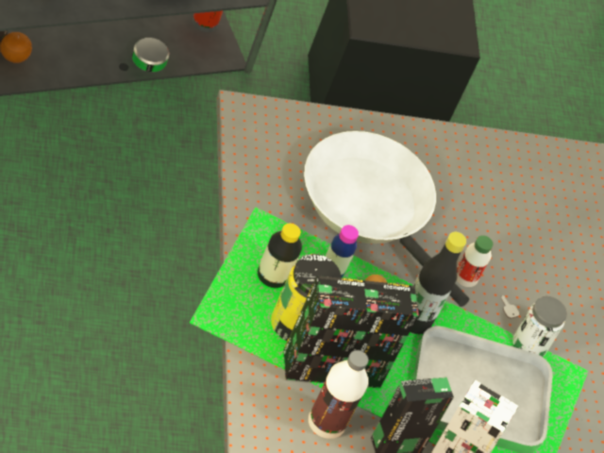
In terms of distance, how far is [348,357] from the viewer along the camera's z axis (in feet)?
10.961

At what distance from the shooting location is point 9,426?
13.930ft

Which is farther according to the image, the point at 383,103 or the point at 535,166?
the point at 383,103

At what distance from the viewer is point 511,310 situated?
3594 millimetres

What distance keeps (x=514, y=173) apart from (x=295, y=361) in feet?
2.243

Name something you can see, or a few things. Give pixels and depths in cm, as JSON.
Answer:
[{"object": "jar", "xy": [541, 326], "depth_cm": 346.9}, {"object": "box", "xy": [412, 415], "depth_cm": 324.9}]

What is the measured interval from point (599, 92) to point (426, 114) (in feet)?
1.965

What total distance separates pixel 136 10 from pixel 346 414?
169.3 centimetres

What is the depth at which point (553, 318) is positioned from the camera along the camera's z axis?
346.3 centimetres

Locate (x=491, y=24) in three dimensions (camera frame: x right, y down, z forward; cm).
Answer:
(48.7, -52.1, 533.8)

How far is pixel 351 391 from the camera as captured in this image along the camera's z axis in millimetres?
3235

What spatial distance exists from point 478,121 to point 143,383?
3.977 feet

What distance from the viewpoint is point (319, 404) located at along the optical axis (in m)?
3.296

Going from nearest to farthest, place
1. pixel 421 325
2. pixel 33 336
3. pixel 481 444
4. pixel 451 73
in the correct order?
1. pixel 481 444
2. pixel 421 325
3. pixel 33 336
4. pixel 451 73

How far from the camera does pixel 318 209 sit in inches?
140.91

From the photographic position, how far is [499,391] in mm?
3478

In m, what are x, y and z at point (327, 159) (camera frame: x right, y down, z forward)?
(0.044, -0.120, 3.682)

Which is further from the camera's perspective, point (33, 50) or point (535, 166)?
point (33, 50)
